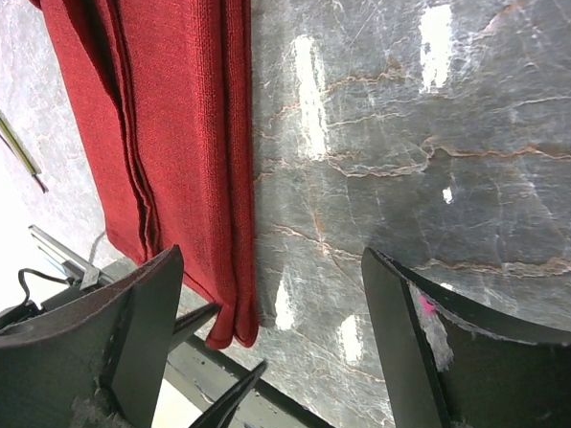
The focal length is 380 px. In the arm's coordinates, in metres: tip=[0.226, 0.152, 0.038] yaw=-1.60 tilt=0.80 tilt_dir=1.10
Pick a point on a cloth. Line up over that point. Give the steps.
Cloth: at (151, 46)
Spot straight below the gripper: (315, 226)
Offset right in the picture: about -0.095 m
Offset up in the picture: about 0.066 m
Picture right, in the arm's axes = (cos(yaw), sin(yaw)) = (cos(-1.60), sin(-1.60)) = (-0.029, -1.000)
Picture up, in the arm's axes = (-sin(yaw), cos(yaw)) = (1.000, -0.029)
Move = offset right * picture right + offset up * picture up = -0.095 * (-0.029, -1.000) + 0.066 * (1.000, -0.029) = (0.069, 0.093) m
Target = tip + move = (0.226, 0.152) + (0.069, 0.093) = (0.295, 0.245) m
Length of the move = sqrt(0.069^2 + 0.093^2) = 0.116 m
Lined up to begin with (within 0.02 m)? 0.116 >= 0.02, so no
